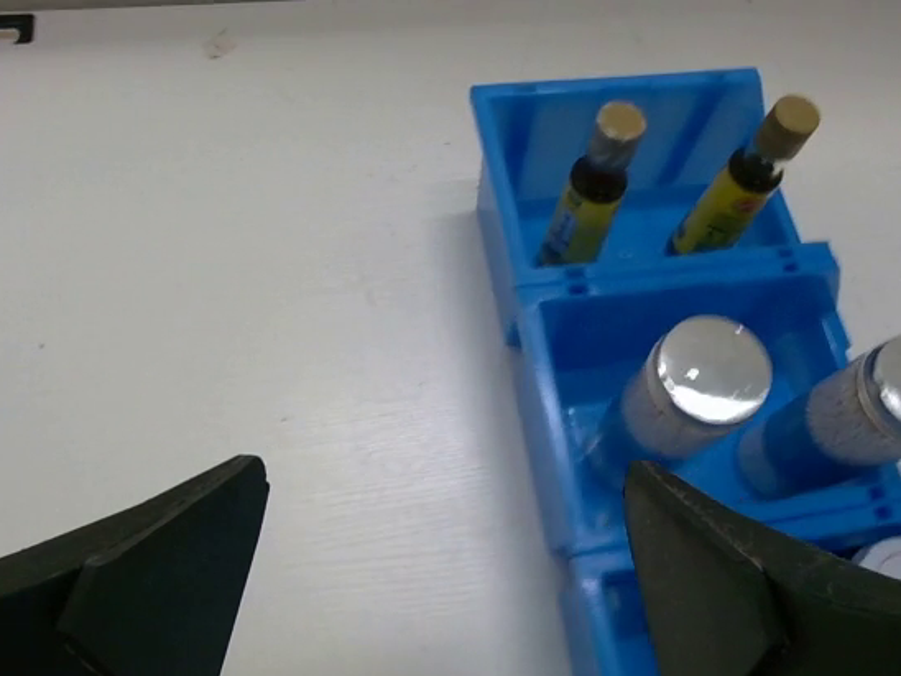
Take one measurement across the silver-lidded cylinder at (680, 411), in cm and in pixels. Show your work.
True size ~ 5.5 cm
Edge pixels: (646, 360), (704, 447)
Apparent size = sqrt((704 - 646)**2 + (447 - 360)**2) = 105 px
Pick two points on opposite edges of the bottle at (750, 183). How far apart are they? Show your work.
True size ~ 3.4 cm
Edge pixels: (727, 166), (768, 197)
Apparent size = sqrt((768 - 727)**2 + (197 - 166)**2) = 51 px
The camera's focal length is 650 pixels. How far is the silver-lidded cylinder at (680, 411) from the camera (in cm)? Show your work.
Distance = focal length * true size / apparent size = 650 * 5.5 / 105 = 34.0 cm
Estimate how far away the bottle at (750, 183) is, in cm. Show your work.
Distance = focal length * true size / apparent size = 650 * 3.4 / 51 = 43.3 cm
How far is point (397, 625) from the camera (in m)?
0.406
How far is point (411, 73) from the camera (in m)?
0.566
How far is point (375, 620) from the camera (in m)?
0.406
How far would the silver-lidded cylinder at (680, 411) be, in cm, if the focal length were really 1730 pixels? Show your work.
Distance = focal length * true size / apparent size = 1730 * 5.5 / 105 = 90.6 cm
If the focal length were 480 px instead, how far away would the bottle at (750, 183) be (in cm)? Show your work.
Distance = focal length * true size / apparent size = 480 * 3.4 / 51 = 32.0 cm
